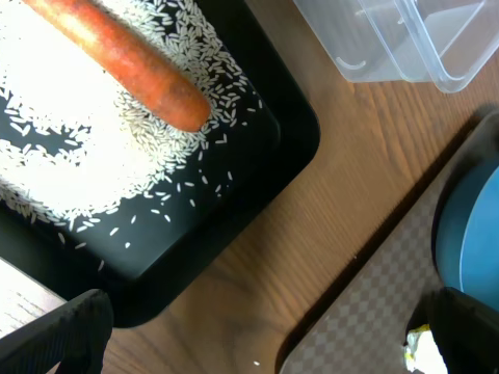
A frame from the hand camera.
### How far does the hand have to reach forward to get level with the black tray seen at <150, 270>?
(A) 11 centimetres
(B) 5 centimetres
(A)

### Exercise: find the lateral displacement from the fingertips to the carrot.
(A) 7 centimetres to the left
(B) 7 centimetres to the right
(A)

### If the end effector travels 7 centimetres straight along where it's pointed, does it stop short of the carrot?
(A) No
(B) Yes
(B)

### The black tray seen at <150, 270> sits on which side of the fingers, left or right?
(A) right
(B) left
(B)

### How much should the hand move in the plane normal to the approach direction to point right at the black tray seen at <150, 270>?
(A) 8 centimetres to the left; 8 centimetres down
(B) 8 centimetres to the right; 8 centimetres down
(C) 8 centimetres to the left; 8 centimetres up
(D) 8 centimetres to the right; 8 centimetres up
(A)

